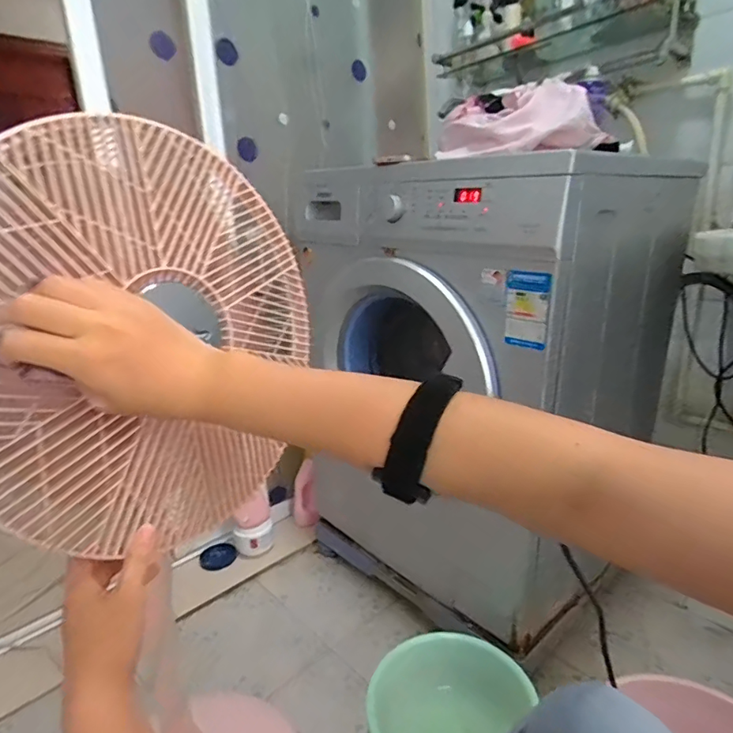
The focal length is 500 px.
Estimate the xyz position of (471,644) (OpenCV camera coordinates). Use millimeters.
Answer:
(179, 474, 844)

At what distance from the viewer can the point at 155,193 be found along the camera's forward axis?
0.414m

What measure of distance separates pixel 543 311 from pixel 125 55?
1231 millimetres

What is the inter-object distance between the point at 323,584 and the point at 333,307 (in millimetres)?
659

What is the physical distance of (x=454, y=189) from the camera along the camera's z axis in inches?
29.22

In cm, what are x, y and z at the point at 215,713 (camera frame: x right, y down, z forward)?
(-24.2, 55.5, 79.4)

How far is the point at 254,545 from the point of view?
4.162 feet

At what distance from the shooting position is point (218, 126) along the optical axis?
113.4cm

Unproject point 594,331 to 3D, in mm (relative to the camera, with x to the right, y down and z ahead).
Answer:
(462, -71, 1006)

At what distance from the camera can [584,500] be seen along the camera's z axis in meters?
0.232

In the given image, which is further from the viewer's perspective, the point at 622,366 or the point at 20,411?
the point at 622,366

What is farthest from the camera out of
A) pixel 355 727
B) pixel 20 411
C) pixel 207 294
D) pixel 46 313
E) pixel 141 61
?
pixel 141 61

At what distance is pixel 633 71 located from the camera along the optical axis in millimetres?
1163

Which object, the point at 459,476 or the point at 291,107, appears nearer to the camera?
the point at 459,476

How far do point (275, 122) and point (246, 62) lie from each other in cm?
14.4

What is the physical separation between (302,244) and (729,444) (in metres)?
1.200

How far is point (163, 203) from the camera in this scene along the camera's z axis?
42.0cm

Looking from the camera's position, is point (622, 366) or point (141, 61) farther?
point (141, 61)

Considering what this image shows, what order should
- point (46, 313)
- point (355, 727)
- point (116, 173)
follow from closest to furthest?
point (46, 313) < point (116, 173) < point (355, 727)

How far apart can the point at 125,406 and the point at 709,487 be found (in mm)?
313

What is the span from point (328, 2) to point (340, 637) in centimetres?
156.8

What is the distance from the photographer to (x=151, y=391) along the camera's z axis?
1.022ft

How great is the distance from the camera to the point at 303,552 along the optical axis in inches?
50.73
